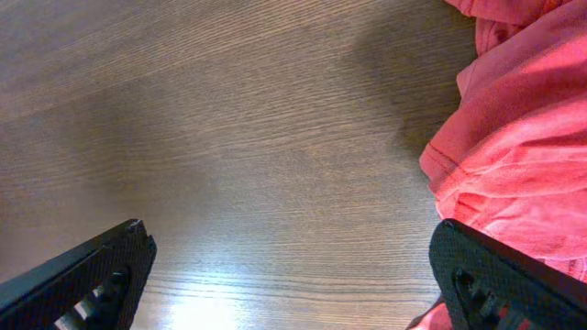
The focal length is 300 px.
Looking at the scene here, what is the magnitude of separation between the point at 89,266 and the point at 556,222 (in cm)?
21.9

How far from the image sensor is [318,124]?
0.274 meters

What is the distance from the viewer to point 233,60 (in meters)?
0.286

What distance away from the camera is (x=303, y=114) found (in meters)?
0.277

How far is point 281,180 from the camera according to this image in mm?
300

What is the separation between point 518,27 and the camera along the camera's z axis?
196 millimetres

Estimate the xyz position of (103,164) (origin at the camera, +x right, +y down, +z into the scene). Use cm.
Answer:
(-23.6, 0.1, 37.2)

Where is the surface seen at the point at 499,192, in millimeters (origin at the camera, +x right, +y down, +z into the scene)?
(115, 15, 162)

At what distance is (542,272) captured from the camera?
0.063 m

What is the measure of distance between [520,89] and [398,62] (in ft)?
0.342

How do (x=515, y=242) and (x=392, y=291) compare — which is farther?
(x=392, y=291)

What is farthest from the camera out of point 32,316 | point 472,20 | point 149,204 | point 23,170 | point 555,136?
point 23,170

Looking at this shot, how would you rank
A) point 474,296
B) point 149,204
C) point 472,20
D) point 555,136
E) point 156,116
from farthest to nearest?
point 149,204
point 156,116
point 472,20
point 555,136
point 474,296

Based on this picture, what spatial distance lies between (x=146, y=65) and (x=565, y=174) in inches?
14.00

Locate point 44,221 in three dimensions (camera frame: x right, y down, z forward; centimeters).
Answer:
(-36.5, 8.5, 43.7)

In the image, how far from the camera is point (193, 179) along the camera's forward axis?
334mm

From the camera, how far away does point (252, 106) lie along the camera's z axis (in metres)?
0.291

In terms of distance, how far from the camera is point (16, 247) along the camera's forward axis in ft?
1.561

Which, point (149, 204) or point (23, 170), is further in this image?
point (23, 170)

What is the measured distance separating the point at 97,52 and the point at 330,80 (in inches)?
10.58

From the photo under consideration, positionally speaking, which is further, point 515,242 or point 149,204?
point 149,204

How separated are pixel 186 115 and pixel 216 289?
0.211 metres

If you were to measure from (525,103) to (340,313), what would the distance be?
260mm
